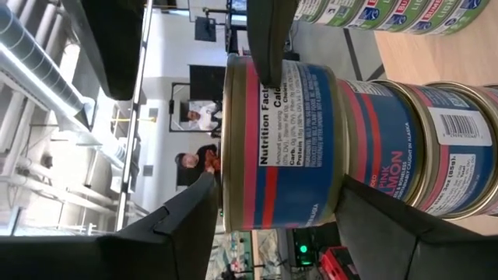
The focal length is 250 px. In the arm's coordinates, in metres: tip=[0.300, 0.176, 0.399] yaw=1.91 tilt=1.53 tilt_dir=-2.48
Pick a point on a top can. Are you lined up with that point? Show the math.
Top can: at (281, 144)
Spot straight below the gripper: (420, 196)
Gap right in the image ≈ 0.024 m (measured parallel to the ground, though from here the point appears left of the landing spot)
Gap up in the image ≈ 0.000 m
Image right, in the arm's axes = (cos(yaw), sin(yaw)) = (cos(1.91), sin(1.91)) = (-0.333, 0.943)
Image up, in the arm's axes = (-sin(yaw), cos(yaw)) = (-0.943, -0.333)
Move = gap right · image right + gap up · image up = 0.024 · (-0.333, 0.943) + 0.000 · (-0.943, -0.333) = (-0.008, 0.023) m
New position = tip + move = (0.300, 0.176) + (-0.008, 0.023) = (0.292, 0.199) m
Distance to move = √((-0.008)² + 0.023²) = 0.024 m
Lined up (within 0.02 m)? 0.024 ≥ 0.02, so no
